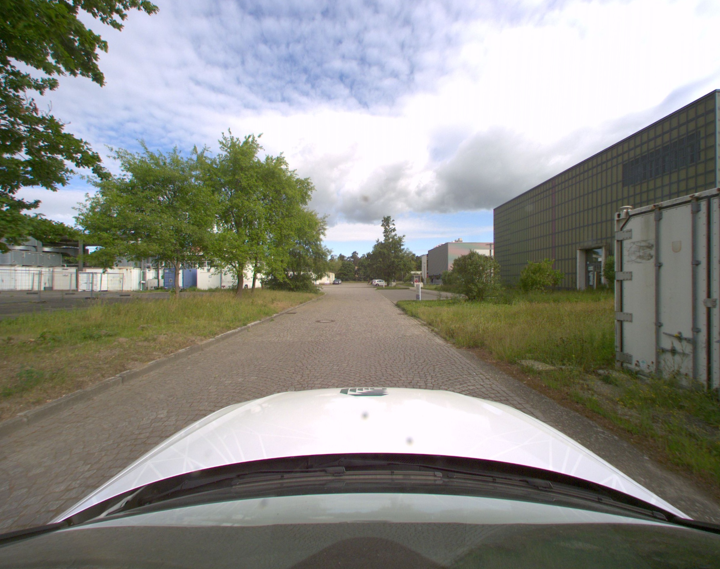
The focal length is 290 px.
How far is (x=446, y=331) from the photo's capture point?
790 centimetres

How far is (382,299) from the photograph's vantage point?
22737 millimetres

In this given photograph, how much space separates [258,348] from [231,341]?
160 cm

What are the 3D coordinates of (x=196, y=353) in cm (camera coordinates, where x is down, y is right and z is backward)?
(152, -368, -645)

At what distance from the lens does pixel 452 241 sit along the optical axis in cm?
5616

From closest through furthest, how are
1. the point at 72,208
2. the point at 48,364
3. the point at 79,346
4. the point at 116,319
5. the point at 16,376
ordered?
the point at 16,376 → the point at 48,364 → the point at 79,346 → the point at 116,319 → the point at 72,208

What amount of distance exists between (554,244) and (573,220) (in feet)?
9.31

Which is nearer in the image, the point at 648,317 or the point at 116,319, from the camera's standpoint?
the point at 648,317

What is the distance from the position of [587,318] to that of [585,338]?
90.1 inches

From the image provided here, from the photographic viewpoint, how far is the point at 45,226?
363 cm

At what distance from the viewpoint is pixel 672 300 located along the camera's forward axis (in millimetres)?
3806

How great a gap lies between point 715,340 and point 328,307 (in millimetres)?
15171

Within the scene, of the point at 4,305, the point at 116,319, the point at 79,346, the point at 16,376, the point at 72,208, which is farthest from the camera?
the point at 4,305

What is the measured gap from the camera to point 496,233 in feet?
118

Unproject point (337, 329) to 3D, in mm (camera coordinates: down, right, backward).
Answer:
(1414, -711, -9071)

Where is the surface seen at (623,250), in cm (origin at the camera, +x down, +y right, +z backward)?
(-53, 418, -453)

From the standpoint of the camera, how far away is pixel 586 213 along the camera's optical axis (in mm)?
21573

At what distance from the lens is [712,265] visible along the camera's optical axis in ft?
11.0

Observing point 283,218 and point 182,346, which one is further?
point 283,218

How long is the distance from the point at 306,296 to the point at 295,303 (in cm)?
501

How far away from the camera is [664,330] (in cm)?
393

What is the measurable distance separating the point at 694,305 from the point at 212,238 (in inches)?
652
